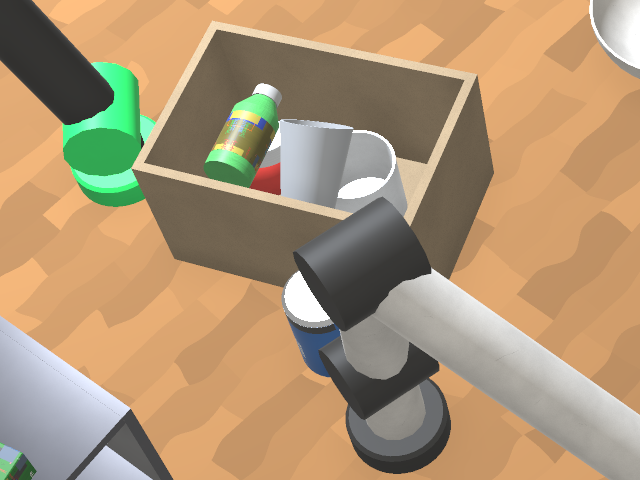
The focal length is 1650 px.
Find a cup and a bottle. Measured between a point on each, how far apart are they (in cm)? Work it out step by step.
Cup: at (313, 160), depth ~ 163.9 cm
Bottle: at (245, 138), depth ~ 168.8 cm
Gap in the image plane ~ 7.4 cm
Depth gap = 168.8 - 163.9 = 4.9 cm
Distance = sqrt(gap in the image plane**2 + depth gap**2) = sqrt(7.4**2 + 4.9**2) = 8.9 cm
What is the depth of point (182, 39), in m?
1.978
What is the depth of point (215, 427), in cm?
167.6
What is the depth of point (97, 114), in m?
1.758
